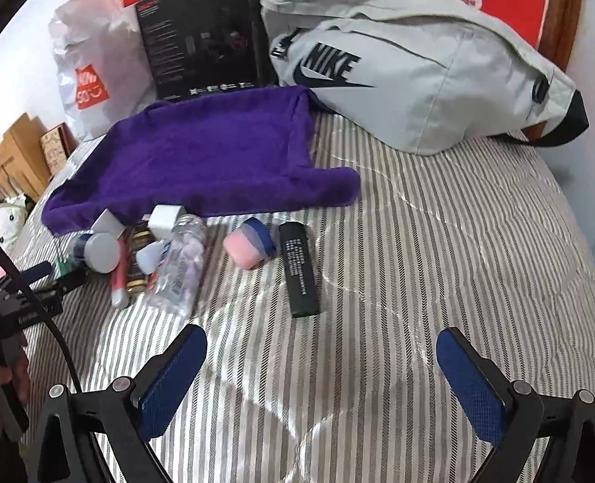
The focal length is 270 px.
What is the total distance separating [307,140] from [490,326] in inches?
9.35

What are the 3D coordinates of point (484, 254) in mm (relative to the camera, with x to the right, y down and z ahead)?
(167, 11, 199)

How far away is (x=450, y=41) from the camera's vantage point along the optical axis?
0.168 metres

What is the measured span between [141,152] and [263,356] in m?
0.341

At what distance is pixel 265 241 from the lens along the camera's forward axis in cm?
20.7

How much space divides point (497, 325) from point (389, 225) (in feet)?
0.419

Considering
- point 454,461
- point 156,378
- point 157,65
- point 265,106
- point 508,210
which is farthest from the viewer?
point 157,65

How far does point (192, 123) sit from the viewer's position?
1.178ft

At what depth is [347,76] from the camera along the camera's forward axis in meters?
0.268

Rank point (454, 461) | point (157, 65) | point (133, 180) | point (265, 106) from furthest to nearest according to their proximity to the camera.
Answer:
point (157, 65)
point (265, 106)
point (133, 180)
point (454, 461)

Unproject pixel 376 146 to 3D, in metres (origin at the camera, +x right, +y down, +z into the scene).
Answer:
(0.092, -0.113, 0.296)

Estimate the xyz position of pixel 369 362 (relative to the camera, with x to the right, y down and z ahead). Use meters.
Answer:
(0.047, 0.081, 0.161)

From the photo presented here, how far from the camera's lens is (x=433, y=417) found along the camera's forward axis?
13.2cm

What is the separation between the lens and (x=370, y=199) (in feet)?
0.799

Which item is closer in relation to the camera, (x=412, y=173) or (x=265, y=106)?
(x=412, y=173)

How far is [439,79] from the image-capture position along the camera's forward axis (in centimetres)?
19.4

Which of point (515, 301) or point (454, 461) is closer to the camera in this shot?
point (454, 461)

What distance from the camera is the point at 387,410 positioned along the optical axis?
0.140 meters

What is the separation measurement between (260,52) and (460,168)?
359mm

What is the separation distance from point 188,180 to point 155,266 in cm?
11.8

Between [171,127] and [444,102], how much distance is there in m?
0.374

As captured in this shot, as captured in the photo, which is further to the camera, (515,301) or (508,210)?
(508,210)

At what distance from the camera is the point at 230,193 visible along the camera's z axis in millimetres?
220
